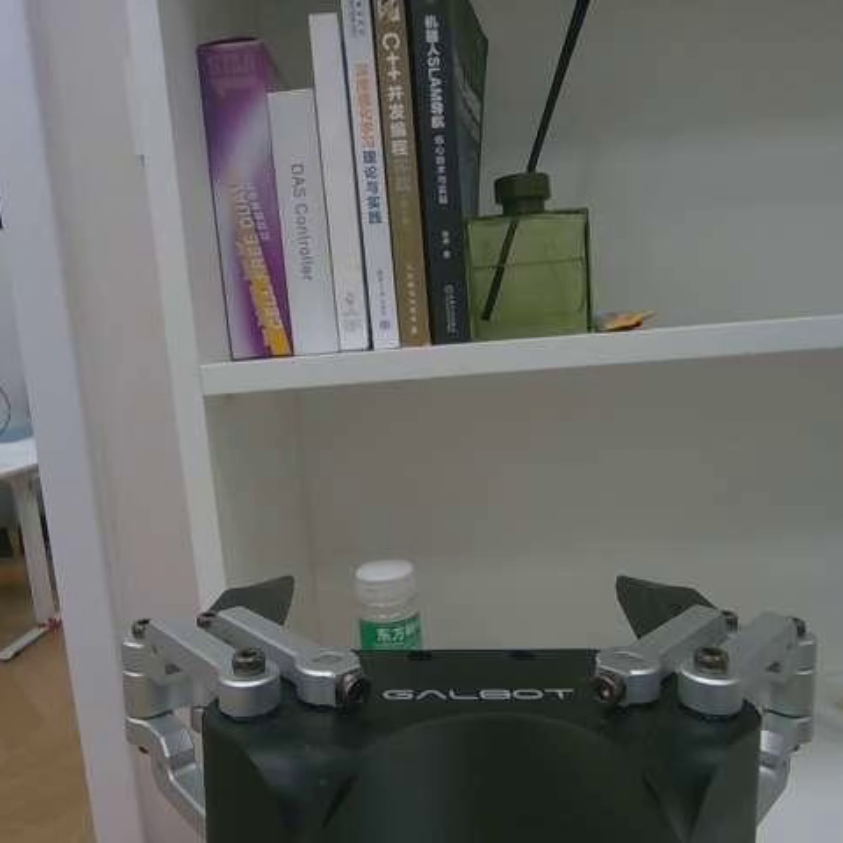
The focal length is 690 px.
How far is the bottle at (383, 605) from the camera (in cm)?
44.7
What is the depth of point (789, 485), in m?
0.641
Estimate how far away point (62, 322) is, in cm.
65.4
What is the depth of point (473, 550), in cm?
66.3
